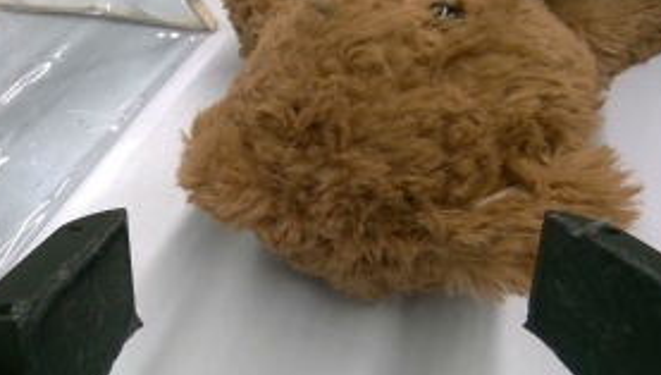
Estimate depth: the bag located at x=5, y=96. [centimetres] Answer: 31.9 centimetres.
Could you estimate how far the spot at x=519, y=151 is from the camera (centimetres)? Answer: 15.8 centimetres.
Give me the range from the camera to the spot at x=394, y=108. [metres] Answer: 0.157 metres.
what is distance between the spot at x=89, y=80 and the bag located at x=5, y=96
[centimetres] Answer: 5.4 centimetres.
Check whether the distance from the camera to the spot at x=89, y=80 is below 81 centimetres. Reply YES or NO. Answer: YES.
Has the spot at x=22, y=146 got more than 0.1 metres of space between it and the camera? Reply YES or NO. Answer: YES.
